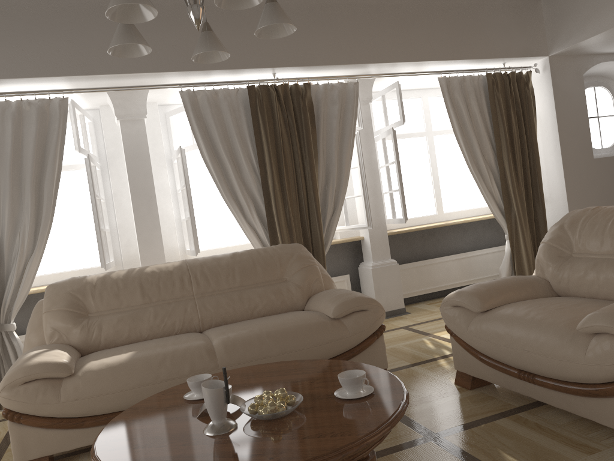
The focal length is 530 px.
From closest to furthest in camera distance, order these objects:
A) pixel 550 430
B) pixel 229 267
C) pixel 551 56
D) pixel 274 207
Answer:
pixel 550 430, pixel 229 267, pixel 274 207, pixel 551 56

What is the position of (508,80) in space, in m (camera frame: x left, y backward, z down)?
(-1.95, -5.15, -1.45)

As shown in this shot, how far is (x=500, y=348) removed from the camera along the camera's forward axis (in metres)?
2.57

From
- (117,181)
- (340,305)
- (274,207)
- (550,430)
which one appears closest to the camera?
(550,430)

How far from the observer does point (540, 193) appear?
5247 mm

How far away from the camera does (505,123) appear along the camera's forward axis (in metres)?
5.19

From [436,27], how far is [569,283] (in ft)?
9.61

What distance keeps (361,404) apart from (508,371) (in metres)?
1.06

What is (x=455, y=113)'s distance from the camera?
505cm

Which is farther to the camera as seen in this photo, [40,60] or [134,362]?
[40,60]

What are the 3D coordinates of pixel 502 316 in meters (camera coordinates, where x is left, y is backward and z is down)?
(-0.96, -2.63, 0.42)

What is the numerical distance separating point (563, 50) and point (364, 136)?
81.6 inches

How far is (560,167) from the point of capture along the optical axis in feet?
17.4

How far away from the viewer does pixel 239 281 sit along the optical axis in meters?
3.56

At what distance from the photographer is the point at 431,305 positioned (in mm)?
5400

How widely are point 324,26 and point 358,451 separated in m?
3.73

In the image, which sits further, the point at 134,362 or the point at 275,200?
the point at 275,200

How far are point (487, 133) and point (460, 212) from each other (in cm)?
114

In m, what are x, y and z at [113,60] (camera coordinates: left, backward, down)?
(1.42, -3.89, -1.24)

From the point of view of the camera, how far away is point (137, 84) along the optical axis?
4.22 metres

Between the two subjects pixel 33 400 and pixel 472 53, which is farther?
pixel 472 53

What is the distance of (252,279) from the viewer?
359 cm

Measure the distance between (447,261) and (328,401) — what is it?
405 cm
